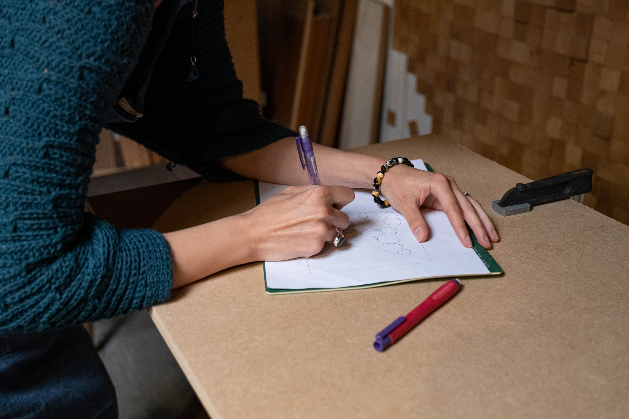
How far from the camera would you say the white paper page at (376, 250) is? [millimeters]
I'd say 889 millimeters.

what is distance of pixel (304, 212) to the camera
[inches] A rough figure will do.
I'd estimate 34 inches.

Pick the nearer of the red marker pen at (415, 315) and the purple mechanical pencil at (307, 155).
Pretty sure it's the red marker pen.

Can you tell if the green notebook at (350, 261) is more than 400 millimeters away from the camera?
yep

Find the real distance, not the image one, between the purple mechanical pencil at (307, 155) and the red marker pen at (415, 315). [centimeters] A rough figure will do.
Around 29 centimeters, point to point.

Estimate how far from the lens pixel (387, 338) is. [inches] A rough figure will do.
About 29 inches.

